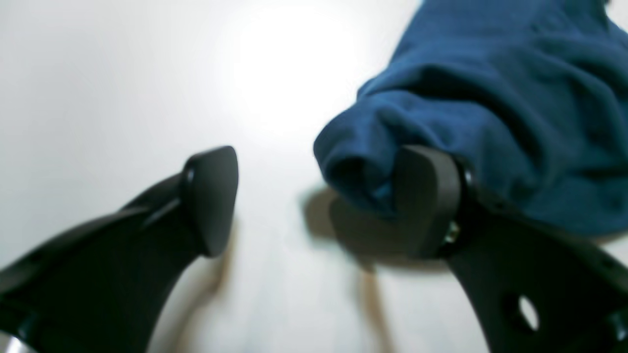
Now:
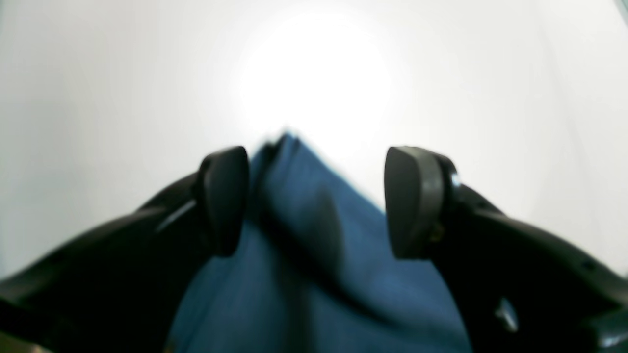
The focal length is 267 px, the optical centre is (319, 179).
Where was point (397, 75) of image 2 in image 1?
out of view
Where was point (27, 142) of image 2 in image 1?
out of view
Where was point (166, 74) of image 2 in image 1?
out of view
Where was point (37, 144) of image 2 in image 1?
out of view
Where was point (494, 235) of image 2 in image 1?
on the gripper
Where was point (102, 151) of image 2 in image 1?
out of view
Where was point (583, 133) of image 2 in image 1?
out of view
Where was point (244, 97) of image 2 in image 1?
out of view
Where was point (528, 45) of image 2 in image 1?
out of view
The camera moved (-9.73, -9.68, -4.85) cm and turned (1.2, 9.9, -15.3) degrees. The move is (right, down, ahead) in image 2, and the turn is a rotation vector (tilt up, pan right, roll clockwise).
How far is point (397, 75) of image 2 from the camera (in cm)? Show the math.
In image 1: out of view, so can't triangulate
Depth ≈ 21.0 cm
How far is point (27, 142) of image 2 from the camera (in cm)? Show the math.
In image 1: out of view, so can't triangulate
Depth ≈ 13.3 cm
